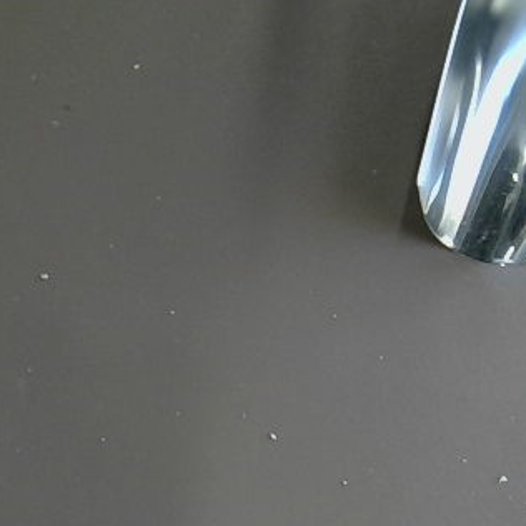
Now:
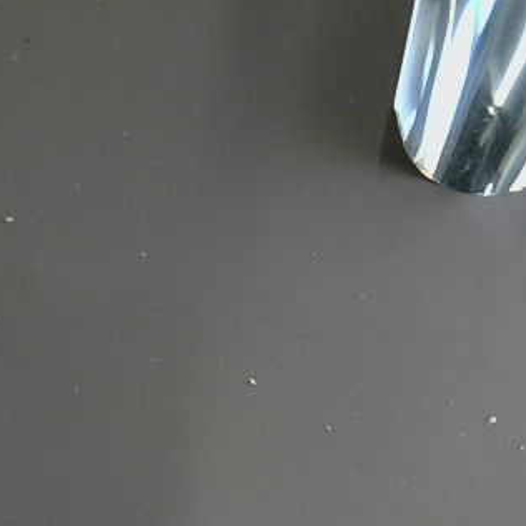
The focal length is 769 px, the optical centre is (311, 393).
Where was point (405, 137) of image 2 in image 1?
[426, 206]
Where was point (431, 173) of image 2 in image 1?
[451, 240]
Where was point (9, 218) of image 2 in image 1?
[44, 275]
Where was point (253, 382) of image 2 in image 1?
[274, 436]
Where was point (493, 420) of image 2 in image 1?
[504, 479]
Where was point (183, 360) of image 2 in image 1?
[207, 414]
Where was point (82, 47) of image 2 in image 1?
[120, 114]
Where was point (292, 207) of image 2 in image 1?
[315, 270]
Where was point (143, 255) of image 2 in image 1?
[172, 313]
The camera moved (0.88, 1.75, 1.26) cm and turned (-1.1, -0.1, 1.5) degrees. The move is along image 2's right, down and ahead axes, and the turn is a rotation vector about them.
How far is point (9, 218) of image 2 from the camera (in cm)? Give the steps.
Same point in image 1: (44, 275)
Lens distortion: small
Corrected for the turn = (44, 275) rotated by (1.1, 0.1, -1.5) degrees = (41, 267)
Parallax in y = 267 - 218 = 49 px
Pixels from centre = 267 - 393 = -126 px
Depth = (focal length · move down - pixels from centre · move ahead) / parallax = (769 · 1.75 - (-126) · 1.26) / 49 = (1345.75 - (-158.76)) / 49 = 1504.51 / 49 = 30.7 cm
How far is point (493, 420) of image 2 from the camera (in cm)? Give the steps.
Same point in image 1: (504, 479)
Lens distortion: small
Corrected for the turn = (504, 479) rotated by (1.1, 0.1, -1.5) degrees = (507, 459)
Parallax in y = 459 - 420 = 39 px
Pixels from centre = 459 - 393 = 66 px
Depth = (focal length · move down - pixels from centre · move ahead) / parallax = (769 · 1.75 - 66 · 1.26) / 39 = (1345.75 - 83.16) / 39 = 1262.59 / 39 = 32.4 cm
